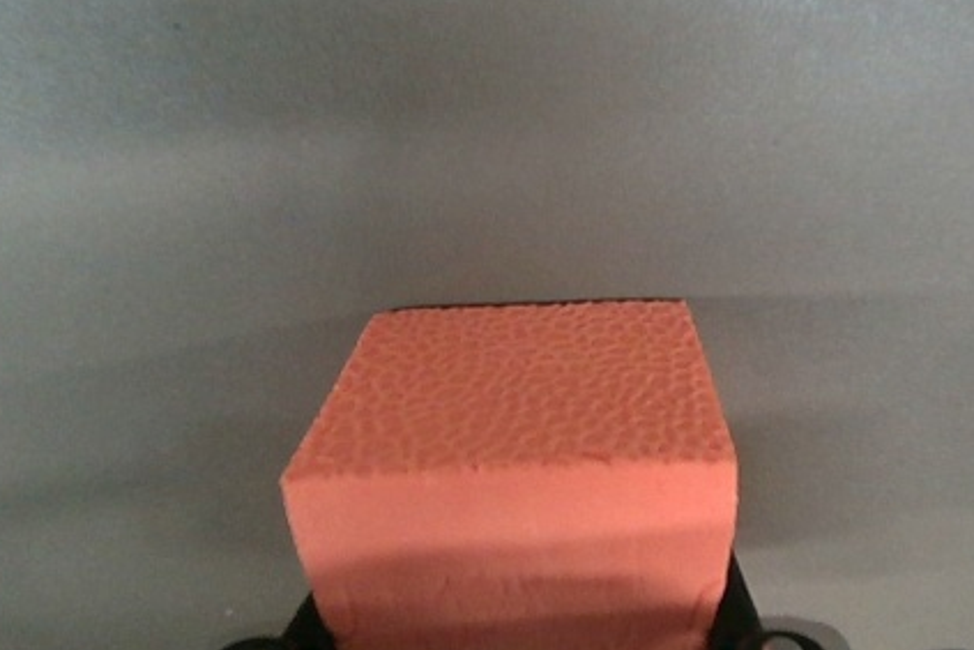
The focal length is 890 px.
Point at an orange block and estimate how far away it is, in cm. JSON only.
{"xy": [507, 485], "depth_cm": 12.4}
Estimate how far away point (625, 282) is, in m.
0.165
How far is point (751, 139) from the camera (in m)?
0.159
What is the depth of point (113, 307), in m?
0.164
